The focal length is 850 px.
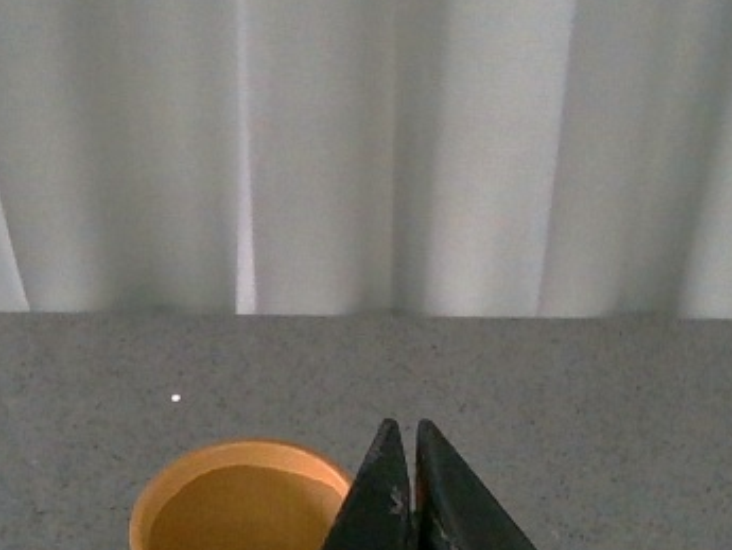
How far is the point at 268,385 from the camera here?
1.841ft

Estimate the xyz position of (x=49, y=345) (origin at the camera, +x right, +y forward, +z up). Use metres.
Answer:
(-0.226, 0.591, -0.050)

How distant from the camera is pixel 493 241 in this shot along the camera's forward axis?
0.606 meters

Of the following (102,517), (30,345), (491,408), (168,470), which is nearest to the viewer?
(168,470)

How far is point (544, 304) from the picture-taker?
2.085 feet

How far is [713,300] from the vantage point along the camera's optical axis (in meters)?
0.649

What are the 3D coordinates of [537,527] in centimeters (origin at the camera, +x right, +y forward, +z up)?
(9.2, 46.4, -13.6)

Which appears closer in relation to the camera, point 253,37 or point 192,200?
point 253,37

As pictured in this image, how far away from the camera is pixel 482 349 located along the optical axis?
60.0cm

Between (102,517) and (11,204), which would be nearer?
(102,517)

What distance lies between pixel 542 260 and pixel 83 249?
33.2 centimetres

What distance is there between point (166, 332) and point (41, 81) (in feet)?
0.638

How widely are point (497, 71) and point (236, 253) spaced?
0.735ft

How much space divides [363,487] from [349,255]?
1.754 feet

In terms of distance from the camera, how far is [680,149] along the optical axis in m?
0.595

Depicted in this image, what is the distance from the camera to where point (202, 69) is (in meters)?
0.559

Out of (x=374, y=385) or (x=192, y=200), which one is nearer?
(x=374, y=385)

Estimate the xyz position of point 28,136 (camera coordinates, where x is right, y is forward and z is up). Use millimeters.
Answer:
(-225, 547, 92)

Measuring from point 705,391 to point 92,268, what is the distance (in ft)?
1.434

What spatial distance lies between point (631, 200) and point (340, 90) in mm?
221

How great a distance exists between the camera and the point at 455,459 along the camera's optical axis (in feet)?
0.297

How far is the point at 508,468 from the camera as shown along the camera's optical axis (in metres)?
0.502

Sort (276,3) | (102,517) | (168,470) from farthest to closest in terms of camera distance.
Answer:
(276,3) → (102,517) → (168,470)
